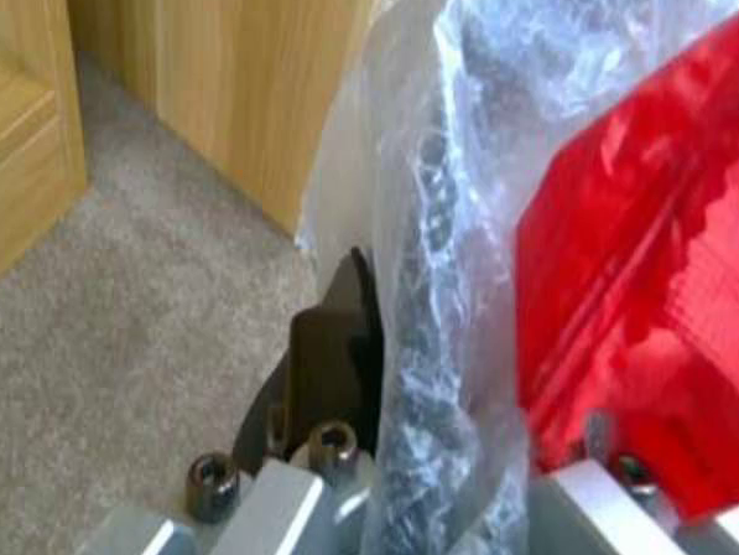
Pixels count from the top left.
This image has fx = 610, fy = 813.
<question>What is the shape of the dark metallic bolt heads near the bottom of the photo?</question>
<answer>The bolt heads are cylindrical.</answer>
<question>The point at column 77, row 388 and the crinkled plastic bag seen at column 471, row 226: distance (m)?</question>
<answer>0.375</answer>
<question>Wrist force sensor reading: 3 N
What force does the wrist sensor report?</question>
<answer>3 N</answer>
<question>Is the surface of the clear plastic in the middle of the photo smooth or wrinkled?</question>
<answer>Wrinkled</answer>
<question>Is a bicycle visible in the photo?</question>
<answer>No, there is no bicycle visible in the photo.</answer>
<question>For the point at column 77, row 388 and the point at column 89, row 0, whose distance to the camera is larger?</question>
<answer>point at column 89, row 0</answer>
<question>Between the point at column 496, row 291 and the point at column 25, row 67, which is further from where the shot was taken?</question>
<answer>point at column 25, row 67</answer>
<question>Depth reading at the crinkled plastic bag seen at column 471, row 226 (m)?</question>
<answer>0.107</answer>
